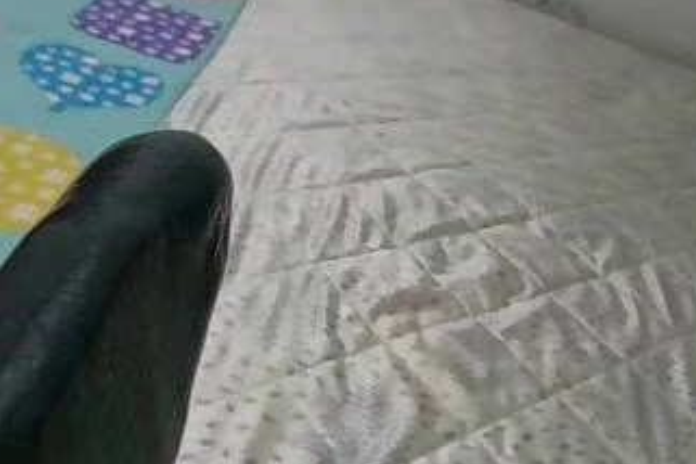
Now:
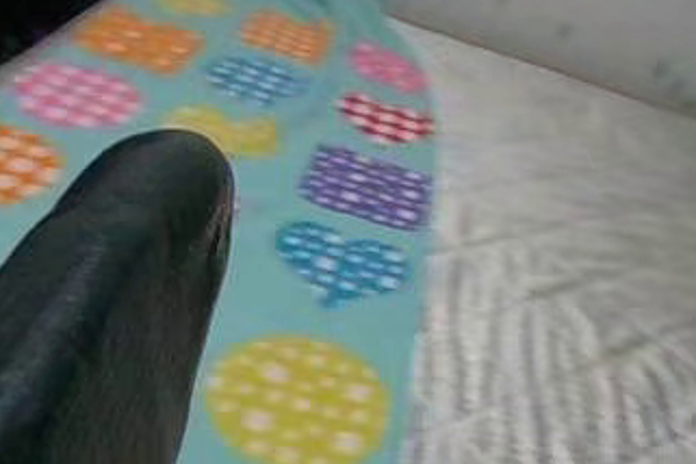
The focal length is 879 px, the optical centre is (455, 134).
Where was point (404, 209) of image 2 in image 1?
[181, 47]
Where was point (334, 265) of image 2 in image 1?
[80, 80]
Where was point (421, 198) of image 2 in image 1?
[205, 40]
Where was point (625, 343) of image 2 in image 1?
[373, 172]
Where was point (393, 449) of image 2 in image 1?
hidden
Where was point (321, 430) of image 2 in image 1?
[0, 200]
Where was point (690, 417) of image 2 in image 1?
[414, 233]
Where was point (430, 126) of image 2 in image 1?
out of view
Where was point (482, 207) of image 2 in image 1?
[269, 54]
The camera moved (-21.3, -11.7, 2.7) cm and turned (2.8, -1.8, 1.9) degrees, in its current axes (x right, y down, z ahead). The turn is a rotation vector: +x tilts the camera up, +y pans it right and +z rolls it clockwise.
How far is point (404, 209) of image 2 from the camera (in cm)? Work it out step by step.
Match in image 1: (181, 47)
Lens distortion: small
Without the rotation = (181, 47) rotated by (-2.8, 1.8, -1.9) degrees = (210, 99)
Disparity in x = 210 - 404 = -194 px
Pixels from centre = 210 - 455 = -245 px
Depth = (focal length * move right - pixels from centre * move ahead) / disparity = (879 * (-21.3) - (-245) * 2.7) / (-194) = (-18722.7 - (-661.5)) / (-194) = -18061.2 / (-194) = 93.1 cm
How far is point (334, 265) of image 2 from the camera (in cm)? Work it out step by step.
Match in image 1: (80, 80)
Lens distortion: small
Without the rotation = (80, 80) rotated by (-2.8, 1.8, -1.9) degrees = (112, 135)
Disparity in x = 112 - 334 = -222 px
Pixels from centre = 112 - 455 = -343 px
Depth = (focal length * move right - pixels from centre * move ahead) / disparity = (879 * (-21.3) - (-343) * 2.7) / (-222) = (-18722.7 - (-926.1)) / (-222) = -17796.6 / (-222) = 80.2 cm
